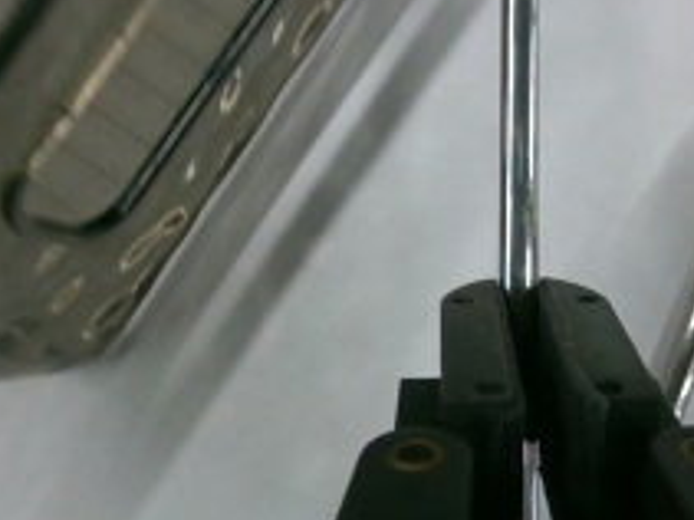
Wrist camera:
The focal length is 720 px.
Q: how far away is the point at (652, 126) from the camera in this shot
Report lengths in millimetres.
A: 146 mm or so.
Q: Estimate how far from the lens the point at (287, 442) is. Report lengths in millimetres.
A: I'd say 156 mm.
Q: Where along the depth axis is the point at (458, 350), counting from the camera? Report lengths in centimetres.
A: Around 8.7 cm.
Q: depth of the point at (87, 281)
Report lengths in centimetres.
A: Estimated at 13.4 cm.
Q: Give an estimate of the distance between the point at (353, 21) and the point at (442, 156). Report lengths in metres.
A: Estimated: 0.035 m.
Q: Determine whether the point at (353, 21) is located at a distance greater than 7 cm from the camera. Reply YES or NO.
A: YES.
